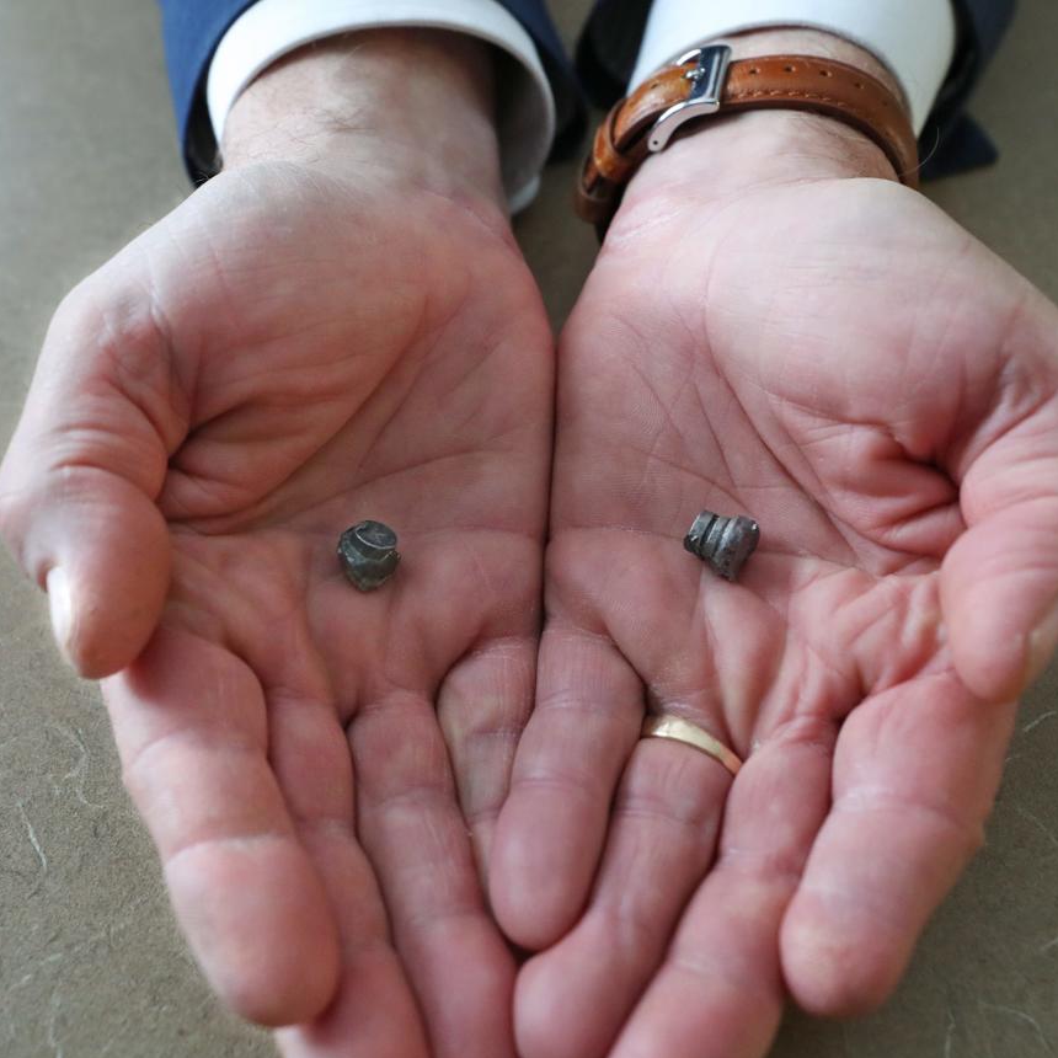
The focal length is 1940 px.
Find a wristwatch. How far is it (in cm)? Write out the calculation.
Position in the image: (736, 94)
Edge pixels: (596, 135), (891, 91)
Apparent size = √((891 − 596)² + (135 − 91)²) = 298 px
True size ≈ 6.2 cm
Distance from the camera = focal length × true size ÷ apparent size = 1940 × 6.2 ÷ 298 = 40.4 cm
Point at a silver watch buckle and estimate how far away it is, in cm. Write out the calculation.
Position in the image: (698, 92)
Edge pixels: (656, 150), (725, 44)
Apparent size = √((725 − 656)² + (150 − 44)²) = 126 px
True size ≈ 2.6 cm
Distance from the camera = focal length × true size ÷ apparent size = 1940 × 2.6 ÷ 126 = 40.0 cm
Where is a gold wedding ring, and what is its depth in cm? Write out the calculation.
Position in the image: (690, 738)
Edge pixels: (645, 719), (742, 762)
Apparent size = √((742 − 645)² + (762 − 719)²) = 106 px
True size ≈ 1.7 cm
Distance from the camera = focal length × true size ÷ apparent size = 1940 × 1.7 ÷ 106 = 31.1 cm
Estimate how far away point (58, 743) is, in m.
0.353
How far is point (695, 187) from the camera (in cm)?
39.1
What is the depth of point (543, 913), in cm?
29.0
